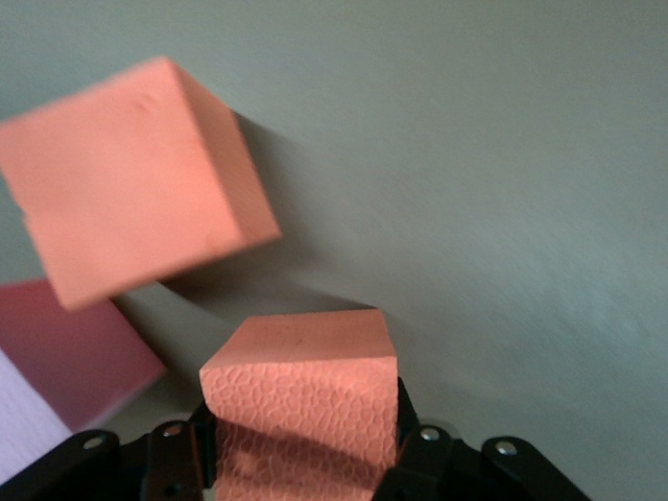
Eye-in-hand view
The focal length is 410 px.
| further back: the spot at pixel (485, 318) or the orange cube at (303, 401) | the spot at pixel (485, 318) |
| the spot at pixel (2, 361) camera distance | 12.5 centimeters |
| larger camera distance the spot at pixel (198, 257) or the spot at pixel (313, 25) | the spot at pixel (313, 25) |
